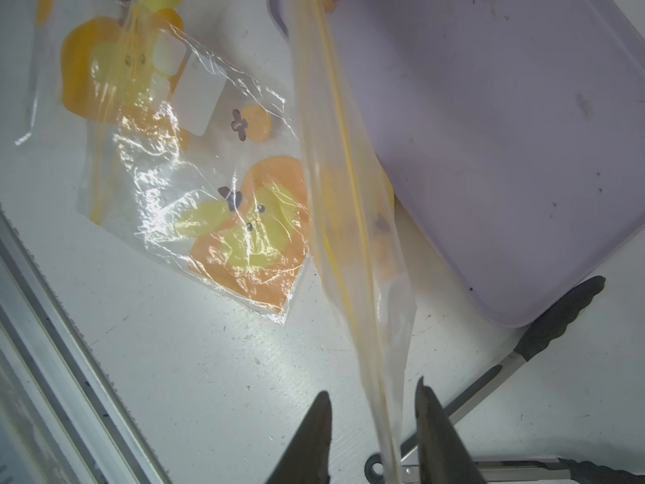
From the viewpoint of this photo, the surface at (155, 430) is 25.5 cm away.
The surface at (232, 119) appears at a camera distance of 27.5 cm.
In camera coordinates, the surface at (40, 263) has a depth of 28.1 cm.
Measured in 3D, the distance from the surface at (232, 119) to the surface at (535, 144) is 29.6 cm.
